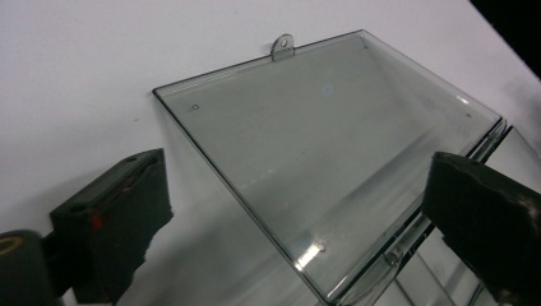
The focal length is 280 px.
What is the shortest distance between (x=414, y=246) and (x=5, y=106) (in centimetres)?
17.7

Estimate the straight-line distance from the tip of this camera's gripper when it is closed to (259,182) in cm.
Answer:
3.6

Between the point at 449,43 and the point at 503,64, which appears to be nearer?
the point at 449,43

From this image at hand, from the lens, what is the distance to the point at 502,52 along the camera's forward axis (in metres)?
0.346

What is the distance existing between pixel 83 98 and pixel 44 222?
0.057 metres

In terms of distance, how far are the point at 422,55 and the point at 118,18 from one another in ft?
0.845

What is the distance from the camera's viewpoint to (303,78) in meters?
0.189

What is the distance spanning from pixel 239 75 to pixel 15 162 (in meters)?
0.113

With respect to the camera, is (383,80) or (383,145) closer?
(383,145)

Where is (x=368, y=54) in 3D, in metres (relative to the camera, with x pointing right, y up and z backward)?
(0.081, 0.083, -0.230)

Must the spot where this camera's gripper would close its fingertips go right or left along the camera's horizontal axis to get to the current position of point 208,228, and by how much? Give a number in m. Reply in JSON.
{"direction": "left", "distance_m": 0.038}

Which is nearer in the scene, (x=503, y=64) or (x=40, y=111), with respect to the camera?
(x=40, y=111)

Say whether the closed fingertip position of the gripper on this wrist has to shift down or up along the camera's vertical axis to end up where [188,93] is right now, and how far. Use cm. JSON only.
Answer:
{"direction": "up", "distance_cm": 4.0}

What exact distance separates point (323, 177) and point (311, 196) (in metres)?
0.015

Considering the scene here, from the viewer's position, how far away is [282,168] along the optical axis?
0.154 meters

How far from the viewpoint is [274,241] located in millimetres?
135

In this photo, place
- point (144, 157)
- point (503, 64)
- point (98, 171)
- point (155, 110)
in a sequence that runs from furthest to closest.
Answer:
point (503, 64) → point (155, 110) → point (98, 171) → point (144, 157)

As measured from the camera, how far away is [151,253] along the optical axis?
0.114 meters

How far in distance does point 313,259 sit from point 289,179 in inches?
1.69

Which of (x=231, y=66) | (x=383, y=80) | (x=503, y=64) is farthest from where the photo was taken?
(x=503, y=64)

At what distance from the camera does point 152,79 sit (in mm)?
146

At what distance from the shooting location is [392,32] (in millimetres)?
260

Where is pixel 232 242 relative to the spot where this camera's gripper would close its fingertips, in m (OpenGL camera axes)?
(-0.027, -0.034, -0.014)

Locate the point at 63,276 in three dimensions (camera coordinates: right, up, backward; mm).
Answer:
(-44, -26, -58)

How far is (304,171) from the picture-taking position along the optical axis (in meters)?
0.158

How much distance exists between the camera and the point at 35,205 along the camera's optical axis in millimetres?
106

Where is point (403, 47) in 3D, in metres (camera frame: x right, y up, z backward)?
(0.124, 0.098, -0.257)
